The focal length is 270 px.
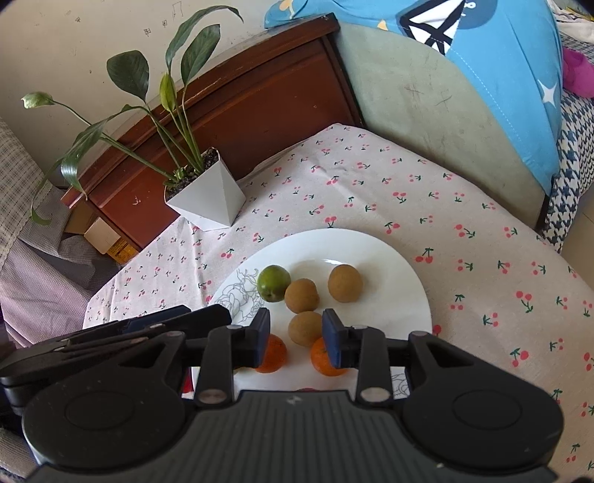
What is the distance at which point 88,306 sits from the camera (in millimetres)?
422

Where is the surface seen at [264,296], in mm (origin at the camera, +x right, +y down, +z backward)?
(-24, 40, -236)

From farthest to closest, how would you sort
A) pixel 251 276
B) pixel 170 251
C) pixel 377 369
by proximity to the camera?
1. pixel 170 251
2. pixel 251 276
3. pixel 377 369

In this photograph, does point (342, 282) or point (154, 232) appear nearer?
point (342, 282)

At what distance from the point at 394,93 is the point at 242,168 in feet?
0.831

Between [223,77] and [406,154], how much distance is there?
0.829 ft

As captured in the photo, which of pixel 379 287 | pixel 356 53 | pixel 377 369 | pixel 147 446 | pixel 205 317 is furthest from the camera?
pixel 356 53

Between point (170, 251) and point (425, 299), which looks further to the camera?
point (170, 251)

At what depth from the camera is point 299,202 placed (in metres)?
0.330

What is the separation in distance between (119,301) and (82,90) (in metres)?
0.622

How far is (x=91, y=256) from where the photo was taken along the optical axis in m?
0.520

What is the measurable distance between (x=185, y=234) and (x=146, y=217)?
7.7 centimetres

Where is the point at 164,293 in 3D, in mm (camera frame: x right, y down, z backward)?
(-172, 58, -340)

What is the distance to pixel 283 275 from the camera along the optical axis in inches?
9.34

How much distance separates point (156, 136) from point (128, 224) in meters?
0.161

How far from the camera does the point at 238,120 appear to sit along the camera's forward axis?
0.369 meters

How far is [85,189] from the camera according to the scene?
32.5cm

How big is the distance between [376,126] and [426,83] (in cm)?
17.6

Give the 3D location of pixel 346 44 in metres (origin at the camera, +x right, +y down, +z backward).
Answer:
(0.078, -0.301, -0.319)

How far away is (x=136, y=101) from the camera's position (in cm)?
60.0

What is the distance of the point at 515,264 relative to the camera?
162mm

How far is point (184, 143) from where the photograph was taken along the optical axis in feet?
1.175

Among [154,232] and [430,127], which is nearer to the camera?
[430,127]
